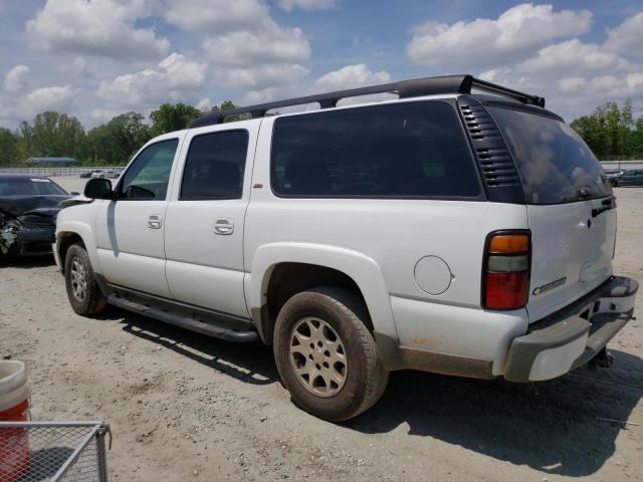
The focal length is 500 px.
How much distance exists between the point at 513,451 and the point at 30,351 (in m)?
4.19

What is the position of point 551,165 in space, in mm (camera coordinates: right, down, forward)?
(1334, -441, 2914)

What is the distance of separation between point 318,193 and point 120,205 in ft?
7.99

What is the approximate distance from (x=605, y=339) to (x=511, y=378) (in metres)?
0.93

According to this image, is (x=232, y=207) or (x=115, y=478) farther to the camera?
(x=232, y=207)

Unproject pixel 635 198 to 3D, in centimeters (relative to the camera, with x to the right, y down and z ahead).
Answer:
(1437, -195, 2295)

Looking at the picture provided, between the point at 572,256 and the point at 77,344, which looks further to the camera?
the point at 77,344

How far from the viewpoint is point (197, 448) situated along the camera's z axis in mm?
3053

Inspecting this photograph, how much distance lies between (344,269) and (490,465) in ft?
4.51

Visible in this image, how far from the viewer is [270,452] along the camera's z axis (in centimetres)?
299

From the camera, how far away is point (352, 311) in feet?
10.0

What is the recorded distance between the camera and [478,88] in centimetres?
312

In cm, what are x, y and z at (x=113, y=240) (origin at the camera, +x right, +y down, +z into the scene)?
(-203, 0, 489)

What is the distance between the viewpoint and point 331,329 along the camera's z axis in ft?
10.5

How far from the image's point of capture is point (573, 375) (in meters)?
3.98

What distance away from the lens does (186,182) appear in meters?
4.25

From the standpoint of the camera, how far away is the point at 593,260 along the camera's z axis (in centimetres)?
318

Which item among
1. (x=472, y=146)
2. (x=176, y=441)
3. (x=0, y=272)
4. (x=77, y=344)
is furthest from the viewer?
(x=0, y=272)

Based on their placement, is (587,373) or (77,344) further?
(77,344)

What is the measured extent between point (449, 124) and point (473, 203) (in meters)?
0.49

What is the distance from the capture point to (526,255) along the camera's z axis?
252 centimetres

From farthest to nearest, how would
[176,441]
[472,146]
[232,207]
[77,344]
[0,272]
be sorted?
[0,272] → [77,344] → [232,207] → [176,441] → [472,146]

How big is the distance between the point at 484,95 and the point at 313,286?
1.64 metres
